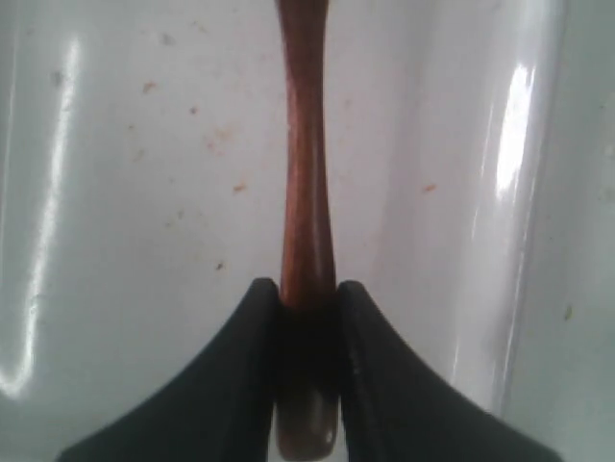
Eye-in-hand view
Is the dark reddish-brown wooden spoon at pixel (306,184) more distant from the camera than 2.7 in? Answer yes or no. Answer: yes
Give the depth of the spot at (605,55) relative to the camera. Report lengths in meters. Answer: approx. 0.174 m
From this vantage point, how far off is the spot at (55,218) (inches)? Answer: approx. 6.4 in
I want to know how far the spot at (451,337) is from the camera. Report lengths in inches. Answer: approx. 6.8 in
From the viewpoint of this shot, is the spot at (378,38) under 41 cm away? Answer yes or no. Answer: yes
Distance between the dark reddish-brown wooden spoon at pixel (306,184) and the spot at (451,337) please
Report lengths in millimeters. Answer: approx. 98 mm
